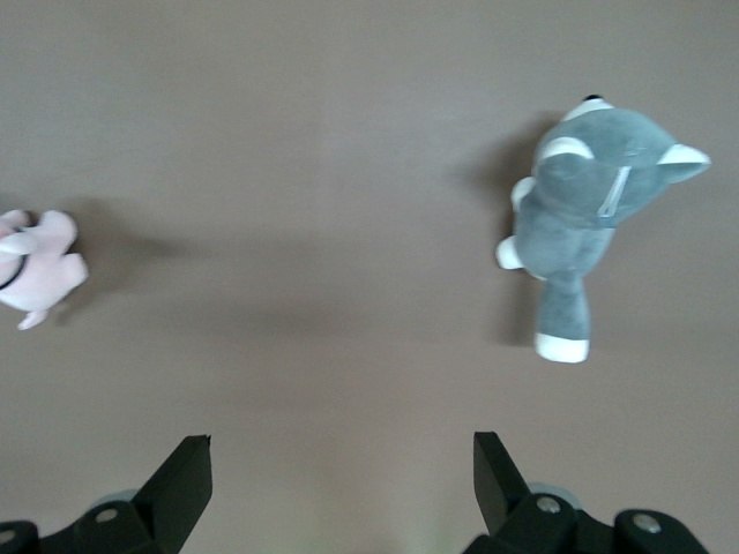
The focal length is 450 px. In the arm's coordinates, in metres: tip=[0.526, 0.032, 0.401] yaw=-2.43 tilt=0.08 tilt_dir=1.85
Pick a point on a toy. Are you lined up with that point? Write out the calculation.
Toy: pixel (606, 161)
Where the gripper would land: (371, 264)
Error right in the picture ≈ 0.209 m
Error up in the picture ≈ 0.115 m
Picture right, in the arm's axes = (cos(yaw), sin(yaw)) = (cos(-2.43), sin(-2.43)) = (-0.757, -0.653)
Picture up, in the arm's axes = (-sin(yaw), cos(yaw)) = (0.653, -0.757)
Move = error right * picture right + error up * picture up = 0.209 * (-0.757, -0.653) + 0.115 * (0.653, -0.757) = (-0.083, -0.224) m
Goal = tip + move = (0.526, 0.032) + (-0.083, -0.224) = (0.443, -0.192) m
Distance to move = sqrt((-0.083)^2 + (-0.224)^2) = 0.239 m
Lined up (within 0.02 m)? 0.239 >= 0.02, so no
